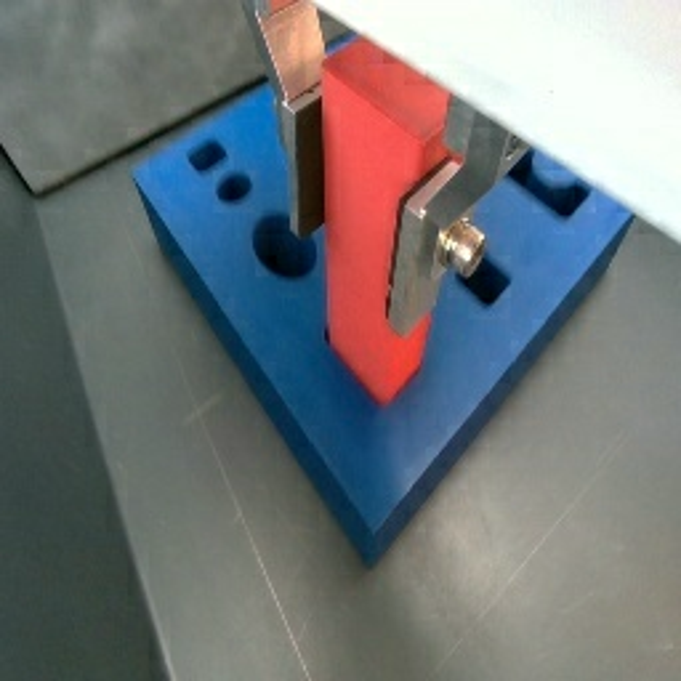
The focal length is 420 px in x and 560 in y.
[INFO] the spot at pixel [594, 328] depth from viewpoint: 26 centimeters
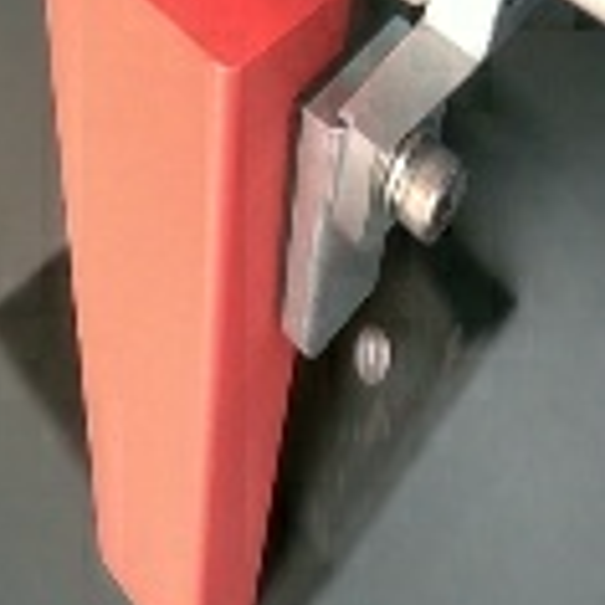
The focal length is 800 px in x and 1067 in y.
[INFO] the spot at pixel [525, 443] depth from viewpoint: 23 centimeters
